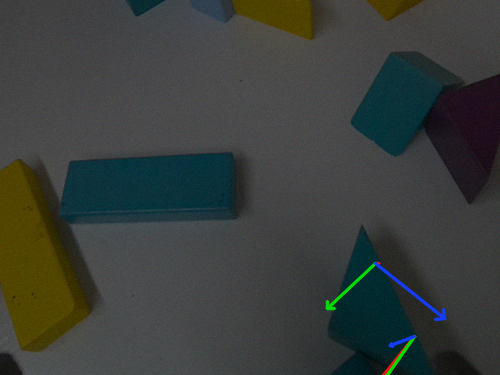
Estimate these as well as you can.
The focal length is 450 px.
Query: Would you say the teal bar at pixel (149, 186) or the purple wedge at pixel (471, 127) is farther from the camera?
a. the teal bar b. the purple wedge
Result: a
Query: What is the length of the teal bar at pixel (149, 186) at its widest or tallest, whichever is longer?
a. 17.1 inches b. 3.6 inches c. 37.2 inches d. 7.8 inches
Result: b
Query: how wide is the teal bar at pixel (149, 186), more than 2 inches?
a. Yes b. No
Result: b
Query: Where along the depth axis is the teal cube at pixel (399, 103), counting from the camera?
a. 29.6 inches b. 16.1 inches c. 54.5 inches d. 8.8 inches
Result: d
